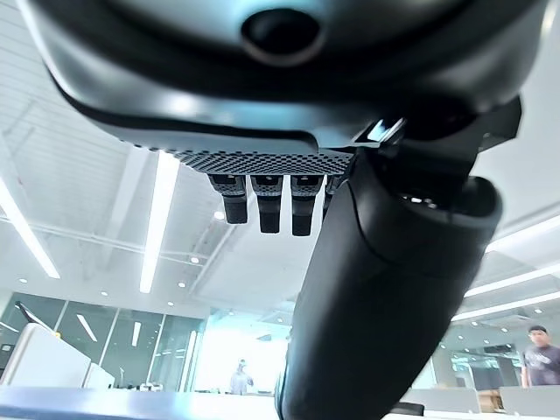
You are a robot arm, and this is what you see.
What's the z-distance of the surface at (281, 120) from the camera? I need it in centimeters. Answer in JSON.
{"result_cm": 5.3}
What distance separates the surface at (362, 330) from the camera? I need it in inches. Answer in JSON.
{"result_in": 2.5}
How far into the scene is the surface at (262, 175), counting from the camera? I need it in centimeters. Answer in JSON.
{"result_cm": 12.0}
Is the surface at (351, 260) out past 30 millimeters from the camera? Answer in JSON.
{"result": true}
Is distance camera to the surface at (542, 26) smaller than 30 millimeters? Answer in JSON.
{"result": false}
